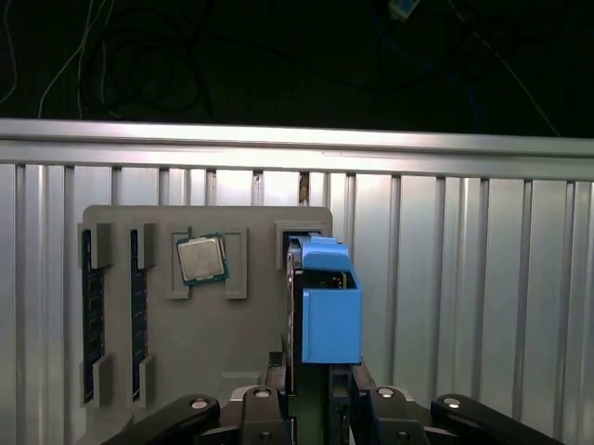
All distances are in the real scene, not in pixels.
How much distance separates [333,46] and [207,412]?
122.4 centimetres

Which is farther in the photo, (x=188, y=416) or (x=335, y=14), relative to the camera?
(x=335, y=14)

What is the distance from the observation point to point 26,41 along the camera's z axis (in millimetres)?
1138

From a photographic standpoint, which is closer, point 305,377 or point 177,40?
point 305,377

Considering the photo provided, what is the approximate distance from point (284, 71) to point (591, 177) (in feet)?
3.218

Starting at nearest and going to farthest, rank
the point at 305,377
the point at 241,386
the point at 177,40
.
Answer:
1. the point at 305,377
2. the point at 241,386
3. the point at 177,40

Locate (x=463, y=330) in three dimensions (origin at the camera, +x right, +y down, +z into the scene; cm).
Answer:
(15.0, 9.3, 32.7)

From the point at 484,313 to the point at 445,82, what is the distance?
1.042 metres

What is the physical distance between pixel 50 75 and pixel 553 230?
1.379 meters

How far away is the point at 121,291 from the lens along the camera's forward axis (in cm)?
30.3

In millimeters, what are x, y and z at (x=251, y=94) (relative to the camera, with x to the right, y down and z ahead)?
(-144, -419, 1149)

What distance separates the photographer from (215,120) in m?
1.152

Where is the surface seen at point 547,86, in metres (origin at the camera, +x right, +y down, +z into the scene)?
(0.809, -0.456, 1.173)

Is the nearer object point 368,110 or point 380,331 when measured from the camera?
point 380,331

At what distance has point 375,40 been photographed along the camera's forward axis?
114.9 cm

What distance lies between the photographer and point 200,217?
303 millimetres

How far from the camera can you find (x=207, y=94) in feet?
3.762

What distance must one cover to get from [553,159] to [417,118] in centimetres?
90.6

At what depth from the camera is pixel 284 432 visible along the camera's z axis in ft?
0.298

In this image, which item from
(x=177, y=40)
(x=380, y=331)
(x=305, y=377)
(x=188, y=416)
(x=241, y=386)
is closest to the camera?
(x=188, y=416)

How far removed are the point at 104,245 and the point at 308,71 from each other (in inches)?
39.92

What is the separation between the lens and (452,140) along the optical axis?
12.57 inches

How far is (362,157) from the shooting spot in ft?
1.048
